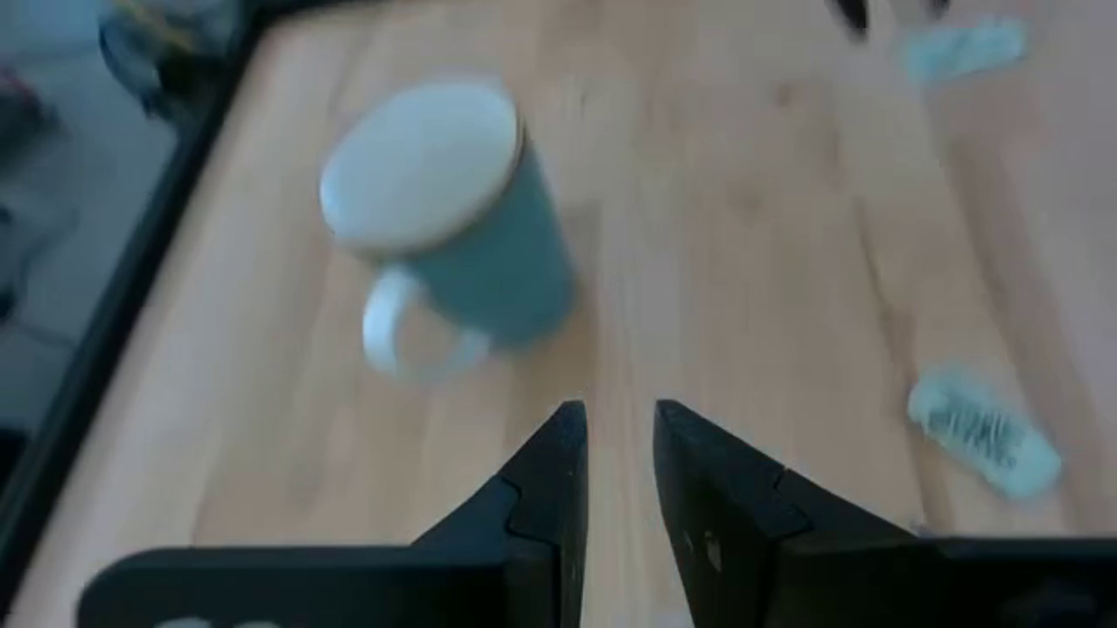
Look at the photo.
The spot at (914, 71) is 0 mm above the work surface.
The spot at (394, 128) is 118 mm above the work surface.
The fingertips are 166 mm off the work surface.
